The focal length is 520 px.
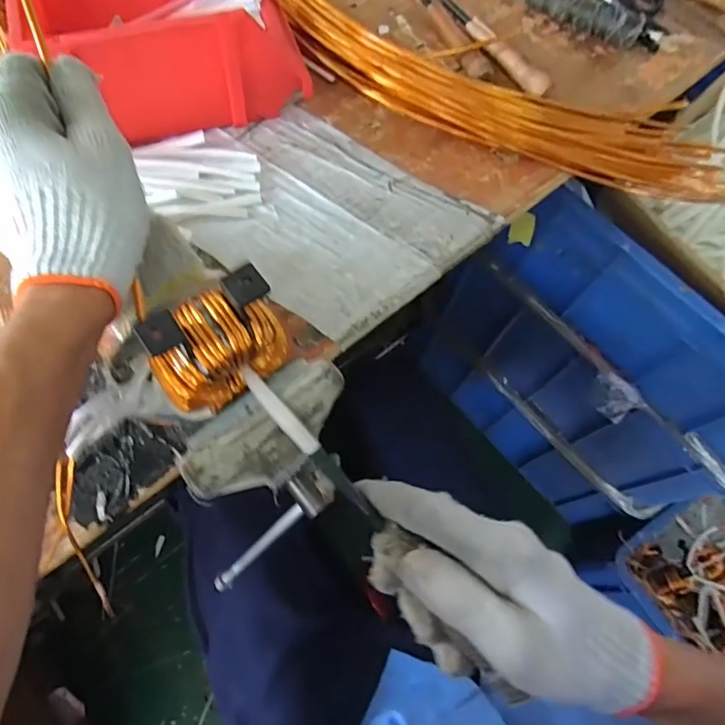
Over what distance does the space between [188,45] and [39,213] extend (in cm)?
29.1

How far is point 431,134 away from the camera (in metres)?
0.574

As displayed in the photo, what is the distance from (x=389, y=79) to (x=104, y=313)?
0.465 metres

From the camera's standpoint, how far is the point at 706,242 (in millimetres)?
758

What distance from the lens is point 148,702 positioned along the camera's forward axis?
99.5cm

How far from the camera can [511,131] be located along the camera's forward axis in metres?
0.582

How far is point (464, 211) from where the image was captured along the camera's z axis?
53.1cm

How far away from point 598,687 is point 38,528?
0.915ft

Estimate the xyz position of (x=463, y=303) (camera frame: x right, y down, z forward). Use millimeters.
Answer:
(191, -112, 1024)

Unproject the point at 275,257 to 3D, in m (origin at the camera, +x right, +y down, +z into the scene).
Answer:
(-0.084, -0.098, 0.488)

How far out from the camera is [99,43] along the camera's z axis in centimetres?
42.2

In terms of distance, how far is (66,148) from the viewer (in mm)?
248

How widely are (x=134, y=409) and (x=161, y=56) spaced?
344 mm

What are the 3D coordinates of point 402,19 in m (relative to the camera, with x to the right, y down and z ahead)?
(0.046, -0.416, 0.653)

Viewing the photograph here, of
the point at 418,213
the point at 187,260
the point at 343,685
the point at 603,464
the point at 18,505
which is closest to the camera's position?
the point at 18,505

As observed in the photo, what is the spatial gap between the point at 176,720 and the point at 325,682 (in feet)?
2.562

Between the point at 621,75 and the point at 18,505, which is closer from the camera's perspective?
the point at 18,505

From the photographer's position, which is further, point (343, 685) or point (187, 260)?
point (343, 685)

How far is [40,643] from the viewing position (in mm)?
952

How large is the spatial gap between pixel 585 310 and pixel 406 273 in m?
0.420

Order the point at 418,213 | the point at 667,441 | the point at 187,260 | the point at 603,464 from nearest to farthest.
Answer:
the point at 187,260, the point at 418,213, the point at 667,441, the point at 603,464

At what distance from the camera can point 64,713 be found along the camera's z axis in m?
0.869

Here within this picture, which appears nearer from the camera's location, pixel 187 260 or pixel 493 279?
pixel 187 260
